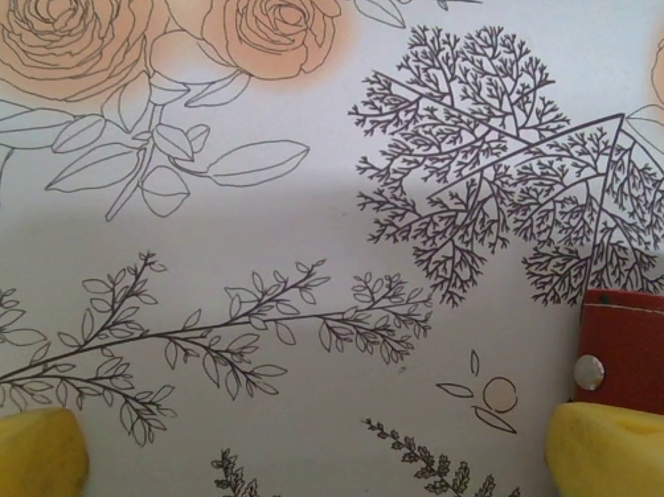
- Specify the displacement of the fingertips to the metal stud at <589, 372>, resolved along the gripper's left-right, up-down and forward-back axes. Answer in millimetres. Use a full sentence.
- Your fingertips get to the metal stud at <589, 372> if you move the hand 49 millimetres right, 6 millimetres up and 7 millimetres forward.
